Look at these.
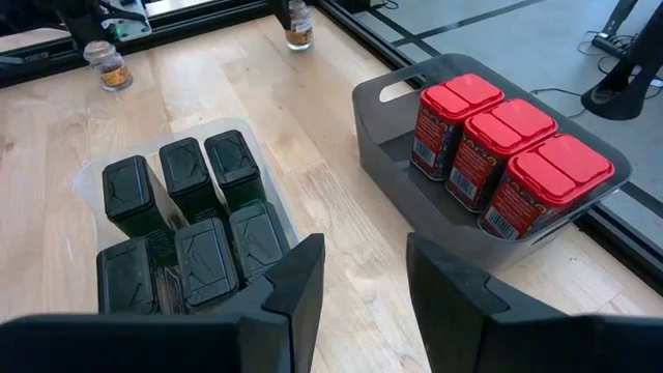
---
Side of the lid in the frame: right.
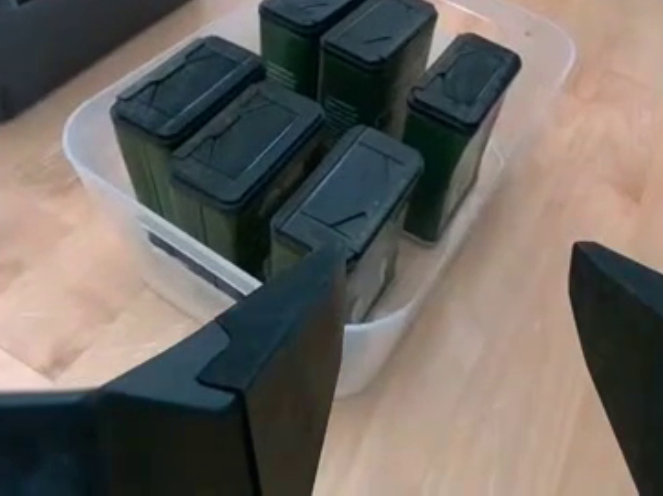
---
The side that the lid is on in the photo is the right.
